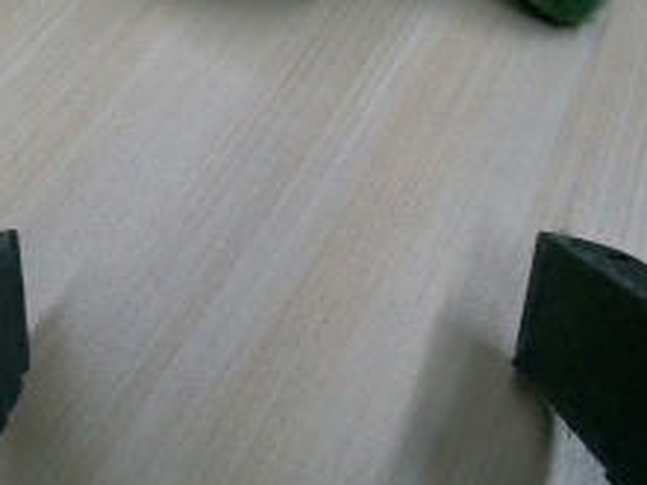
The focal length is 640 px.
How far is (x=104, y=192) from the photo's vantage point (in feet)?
0.371

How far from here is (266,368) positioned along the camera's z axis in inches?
4.06

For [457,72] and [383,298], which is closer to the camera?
[383,298]

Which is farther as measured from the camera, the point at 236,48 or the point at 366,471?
the point at 236,48

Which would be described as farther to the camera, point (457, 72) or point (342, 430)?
point (457, 72)

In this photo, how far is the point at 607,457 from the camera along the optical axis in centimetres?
8.2

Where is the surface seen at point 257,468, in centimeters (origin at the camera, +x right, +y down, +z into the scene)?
(-1.0, 3.4, 9.6)

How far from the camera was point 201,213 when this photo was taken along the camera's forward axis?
0.114m

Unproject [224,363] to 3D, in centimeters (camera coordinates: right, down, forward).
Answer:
(-1.6, 1.9, 10.3)

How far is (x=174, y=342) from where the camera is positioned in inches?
4.04

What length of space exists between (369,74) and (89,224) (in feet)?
0.212

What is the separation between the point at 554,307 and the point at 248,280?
0.155ft

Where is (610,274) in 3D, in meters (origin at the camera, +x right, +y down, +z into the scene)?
(0.033, 0.004, 0.082)

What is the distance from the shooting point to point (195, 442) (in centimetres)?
9.6

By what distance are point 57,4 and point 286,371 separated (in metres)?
0.095

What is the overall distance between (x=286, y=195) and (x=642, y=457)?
0.220ft

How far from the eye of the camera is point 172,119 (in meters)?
0.123

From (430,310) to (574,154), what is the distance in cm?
4.6

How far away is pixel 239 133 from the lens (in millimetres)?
123

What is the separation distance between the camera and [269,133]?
124 mm

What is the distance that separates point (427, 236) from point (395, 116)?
0.027m
